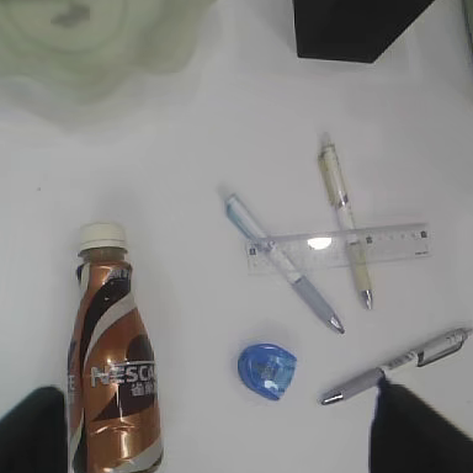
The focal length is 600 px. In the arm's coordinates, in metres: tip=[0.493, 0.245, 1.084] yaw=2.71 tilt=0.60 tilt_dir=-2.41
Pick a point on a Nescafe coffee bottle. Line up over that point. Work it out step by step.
Nescafe coffee bottle: pixel (115, 362)
Where the gripper would land: (99, 391)
Gap right in the image ≈ 0.008 m
Gap up in the image ≈ 0.018 m
Image right, in the arm's axes = (cos(yaw), sin(yaw)) = (cos(2.71), sin(2.71)) = (-0.908, 0.418)
Image up, in the arm's axes = (-sin(yaw), cos(yaw)) = (-0.418, -0.908)
Move = gap right · image right + gap up · image up = 0.008 · (-0.908, 0.418) + 0.018 · (-0.418, -0.908) = (-0.015, -0.013) m
Target = tip + move = (0.493, 0.245) + (-0.015, -0.013) = (0.478, 0.232) m
Distance to move = √((-0.015)² + (-0.013)²) = 0.01985 m
Lined up before the move (within 0.02 m)? 0.01985 < 0.02, so yes
